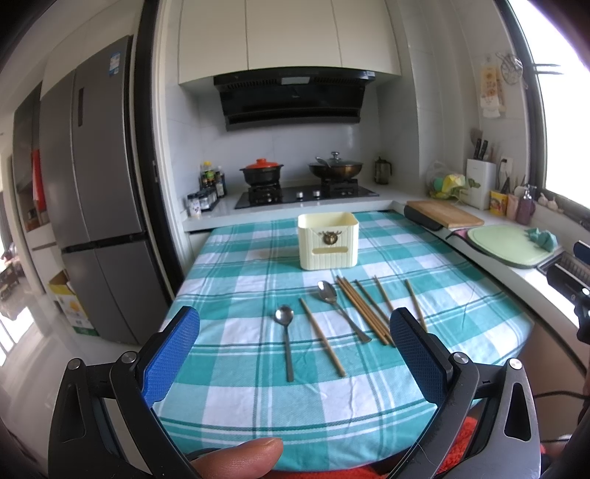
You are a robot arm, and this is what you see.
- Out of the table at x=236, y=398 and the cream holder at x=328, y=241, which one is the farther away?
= cream holder
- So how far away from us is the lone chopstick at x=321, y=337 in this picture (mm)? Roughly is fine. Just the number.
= 395
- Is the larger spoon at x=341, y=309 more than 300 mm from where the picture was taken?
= Yes
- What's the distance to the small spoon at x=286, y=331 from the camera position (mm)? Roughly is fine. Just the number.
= 418
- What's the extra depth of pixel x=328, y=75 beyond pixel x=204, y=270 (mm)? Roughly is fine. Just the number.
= 299
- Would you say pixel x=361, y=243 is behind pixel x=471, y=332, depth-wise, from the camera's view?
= Yes
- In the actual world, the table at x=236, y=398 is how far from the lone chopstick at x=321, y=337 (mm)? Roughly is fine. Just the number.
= 190
